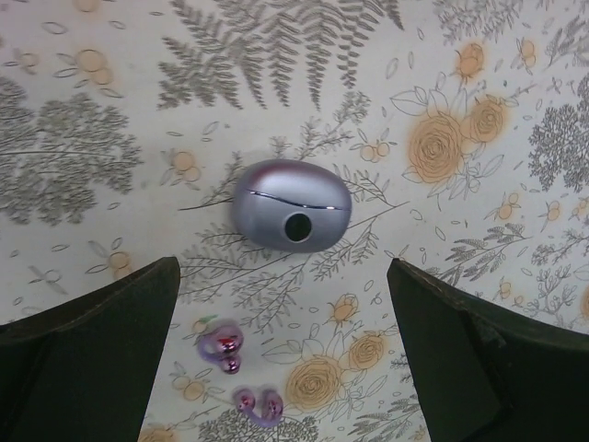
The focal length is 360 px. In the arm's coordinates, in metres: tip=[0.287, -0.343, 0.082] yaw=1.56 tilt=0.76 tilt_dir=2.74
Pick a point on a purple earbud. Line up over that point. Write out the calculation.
Purple earbud: pixel (217, 347)
Where the gripper would land: (261, 247)
Offset right in the picture ≈ -0.021 m
Offset up in the picture ≈ -0.058 m
Picture right, in the arm's axes = (cos(yaw), sin(yaw)) = (cos(1.56), sin(1.56)) = (0.011, 1.000)
Picture up, in the arm's axes = (-sin(yaw), cos(yaw)) = (-1.000, 0.011)
Move = offset right × picture right + offset up × picture up = -0.021 × (0.011, 1.000) + (-0.058) × (-1.000, 0.011) = (0.058, -0.022) m
Goal = tip + move = (0.287, -0.343) + (0.058, -0.022) = (0.345, -0.365) m
Distance to move = √(0.058² + (-0.022)²) = 0.062 m
Lined up before the move (within 0.02 m)? 0.062 ≥ 0.02, so no
